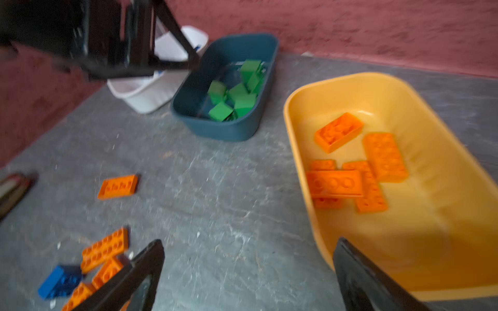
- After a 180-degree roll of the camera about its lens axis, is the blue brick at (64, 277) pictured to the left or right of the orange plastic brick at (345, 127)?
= right
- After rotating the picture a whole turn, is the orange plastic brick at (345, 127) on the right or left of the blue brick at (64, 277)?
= right
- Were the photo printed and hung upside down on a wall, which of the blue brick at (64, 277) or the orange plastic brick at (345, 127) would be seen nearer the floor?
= the orange plastic brick
